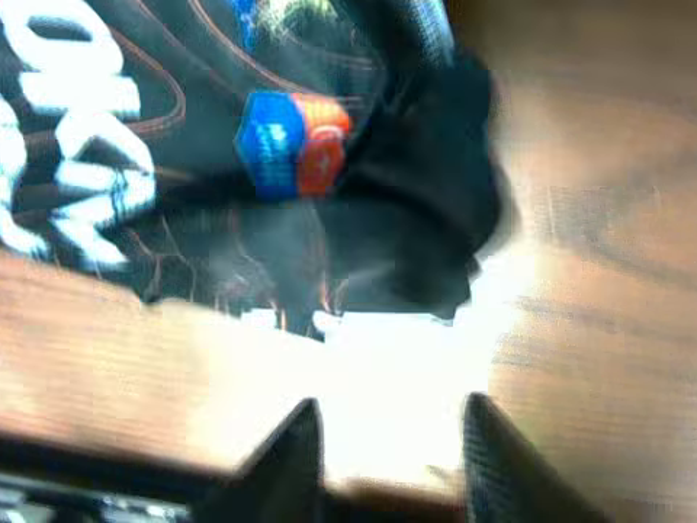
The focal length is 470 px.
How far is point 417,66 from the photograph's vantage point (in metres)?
0.132

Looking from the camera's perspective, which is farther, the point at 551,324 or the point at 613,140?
the point at 551,324

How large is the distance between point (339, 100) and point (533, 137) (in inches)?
2.42

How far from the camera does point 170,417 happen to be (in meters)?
0.243

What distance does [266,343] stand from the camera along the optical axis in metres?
0.206

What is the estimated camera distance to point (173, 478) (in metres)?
0.265

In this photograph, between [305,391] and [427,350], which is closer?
[427,350]

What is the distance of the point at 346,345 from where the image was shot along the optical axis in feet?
0.649

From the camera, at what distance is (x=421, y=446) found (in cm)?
21.8

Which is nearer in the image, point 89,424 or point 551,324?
point 551,324

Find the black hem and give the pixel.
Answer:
[410, 249]

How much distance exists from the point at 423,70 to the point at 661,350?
13.6 centimetres

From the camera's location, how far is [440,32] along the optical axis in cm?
13.0

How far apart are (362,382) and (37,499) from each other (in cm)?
20.5

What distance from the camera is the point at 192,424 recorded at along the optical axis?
0.242 metres

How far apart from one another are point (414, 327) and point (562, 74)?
104 mm

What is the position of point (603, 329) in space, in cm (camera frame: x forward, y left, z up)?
(16.9, -9.6, -2.5)

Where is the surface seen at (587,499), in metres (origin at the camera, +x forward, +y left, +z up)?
(0.212, -0.113, -0.112)
